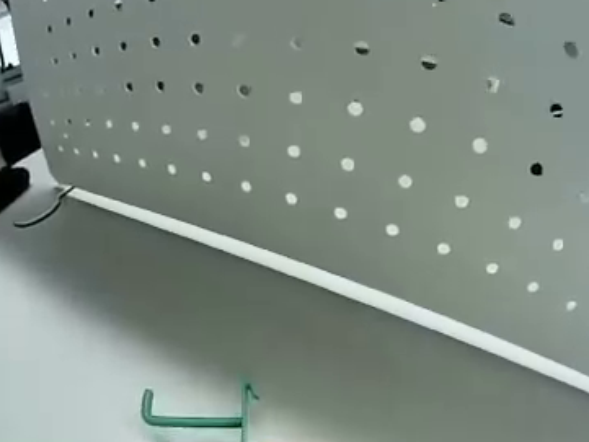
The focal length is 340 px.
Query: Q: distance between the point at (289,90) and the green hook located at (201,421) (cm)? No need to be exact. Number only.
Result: 14
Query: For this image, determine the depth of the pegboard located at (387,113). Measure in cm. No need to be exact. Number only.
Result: 13
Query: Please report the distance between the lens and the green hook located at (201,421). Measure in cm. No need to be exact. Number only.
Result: 12
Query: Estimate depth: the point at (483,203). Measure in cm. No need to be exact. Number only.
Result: 13
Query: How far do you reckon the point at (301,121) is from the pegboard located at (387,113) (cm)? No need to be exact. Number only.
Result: 4
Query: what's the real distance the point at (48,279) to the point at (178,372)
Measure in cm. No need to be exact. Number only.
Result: 12
